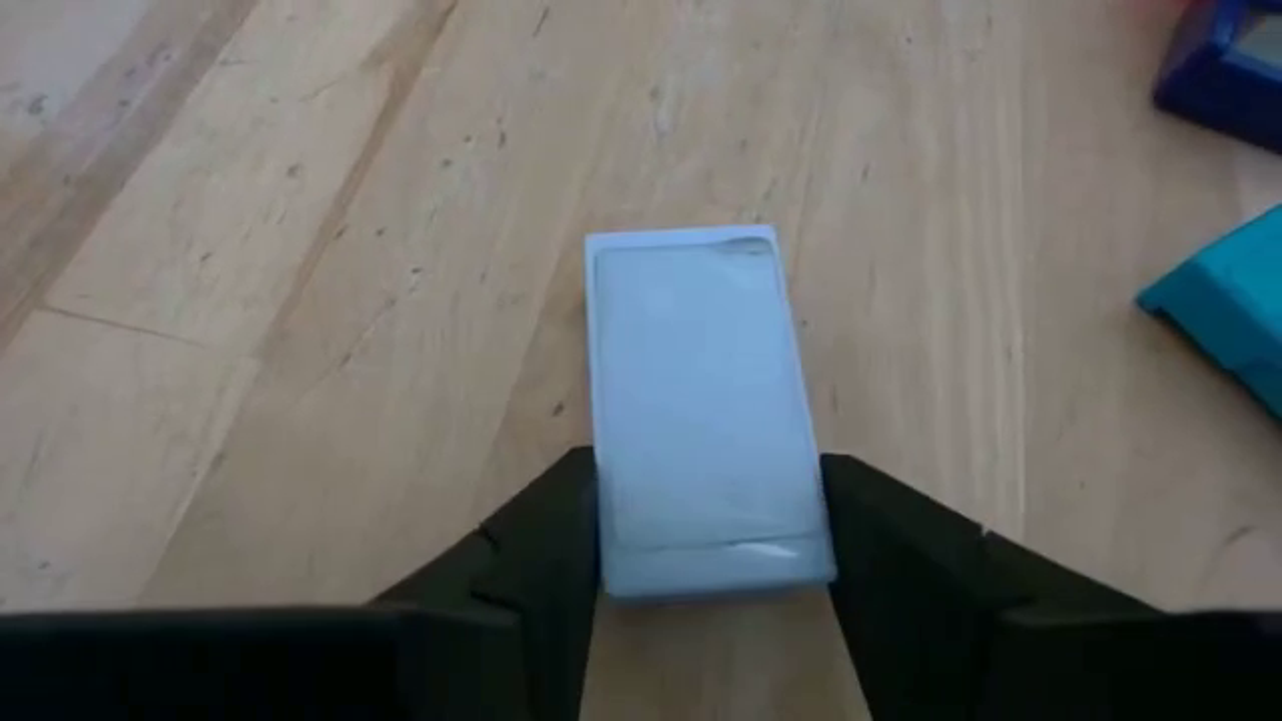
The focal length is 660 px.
Determine the physical width of the pale white-blue block @ 714,517.
a: 6 cm
b: 3 cm
Answer:
b
Actual length of the pale white-blue block @ 714,517, please.
a: 6 cm
b: 14 cm
c: 9 cm
Answer:
a
distance camera the light blue block @ 1216,297
a: 4 cm
b: 11 cm
c: 7 cm
d: 19 cm
Answer:
b
dist the pale white-blue block @ 714,517 to the light blue block @ 1216,297?
a: 10 cm
b: 4 cm
c: 1 cm
d: 2 cm
Answer:
a
